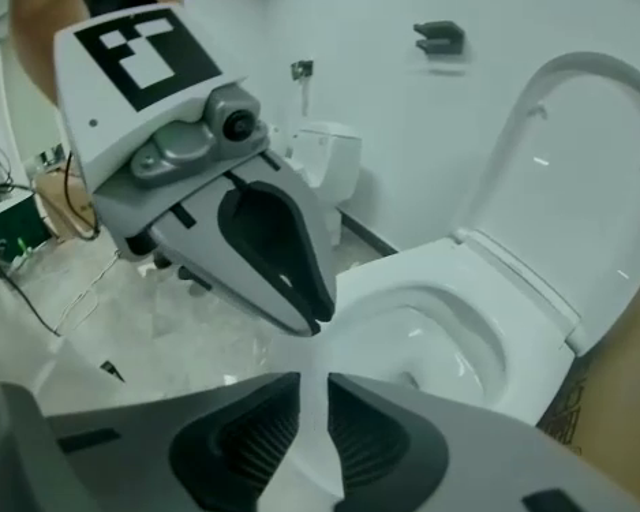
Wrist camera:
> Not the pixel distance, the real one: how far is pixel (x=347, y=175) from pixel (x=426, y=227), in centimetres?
Roughly 44.3 centimeters
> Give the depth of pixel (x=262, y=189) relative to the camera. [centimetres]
Roughly 11.7 centimeters
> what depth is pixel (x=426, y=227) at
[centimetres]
Roughly 87.7 centimeters
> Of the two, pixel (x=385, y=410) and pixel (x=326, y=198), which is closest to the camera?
Pixel (x=385, y=410)
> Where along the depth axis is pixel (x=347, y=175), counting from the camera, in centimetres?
Roughly 97.4 centimeters
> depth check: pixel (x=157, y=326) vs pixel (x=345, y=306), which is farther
Pixel (x=157, y=326)
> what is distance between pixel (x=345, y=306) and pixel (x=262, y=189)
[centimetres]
Roughly 25.0 centimeters
